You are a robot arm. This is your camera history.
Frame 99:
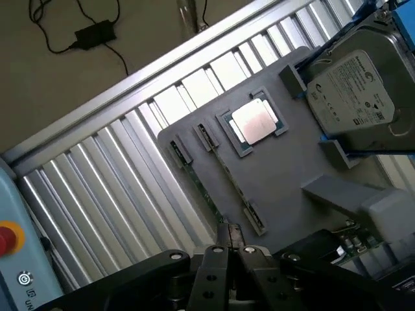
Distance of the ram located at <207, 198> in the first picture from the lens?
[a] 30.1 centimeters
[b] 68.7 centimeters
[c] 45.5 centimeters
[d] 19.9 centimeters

a

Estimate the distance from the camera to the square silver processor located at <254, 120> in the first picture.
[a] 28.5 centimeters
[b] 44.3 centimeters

a

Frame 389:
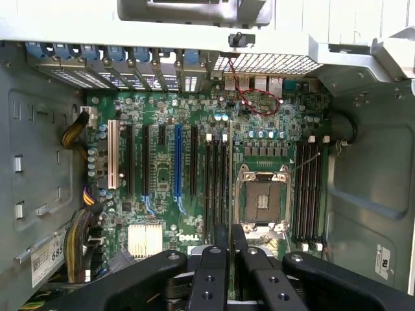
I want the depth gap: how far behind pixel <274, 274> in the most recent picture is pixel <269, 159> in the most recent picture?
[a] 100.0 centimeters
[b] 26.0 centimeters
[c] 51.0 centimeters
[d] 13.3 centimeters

b

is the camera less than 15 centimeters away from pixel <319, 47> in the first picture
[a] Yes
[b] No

b

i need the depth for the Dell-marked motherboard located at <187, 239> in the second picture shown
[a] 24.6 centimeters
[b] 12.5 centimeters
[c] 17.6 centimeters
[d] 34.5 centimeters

d

